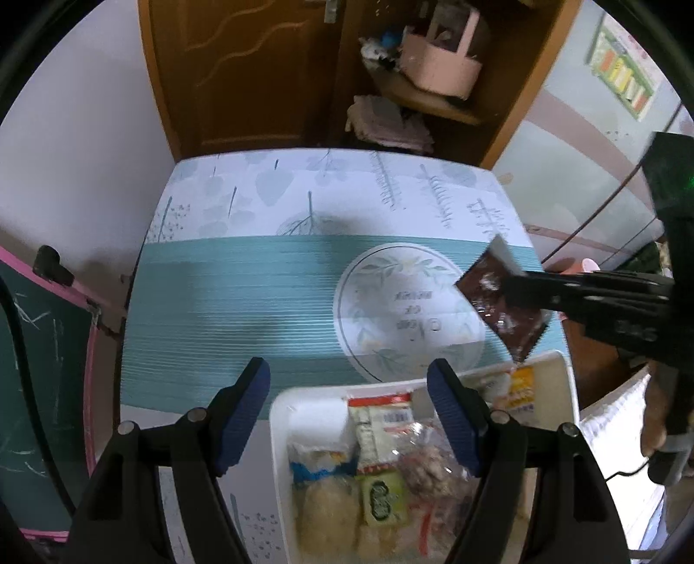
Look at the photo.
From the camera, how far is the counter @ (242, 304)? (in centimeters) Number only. 29.6
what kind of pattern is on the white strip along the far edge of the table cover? leaves and plant sprigs
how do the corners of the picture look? dark and blacked out
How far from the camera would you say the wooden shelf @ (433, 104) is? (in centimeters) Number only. 53.1
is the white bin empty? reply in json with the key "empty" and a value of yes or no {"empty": "no"}
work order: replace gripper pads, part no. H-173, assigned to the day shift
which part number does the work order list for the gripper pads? the part number listed is H-173.
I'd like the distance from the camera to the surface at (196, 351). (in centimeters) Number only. 26.5
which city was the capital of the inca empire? cusco was the capital of the inca empire.
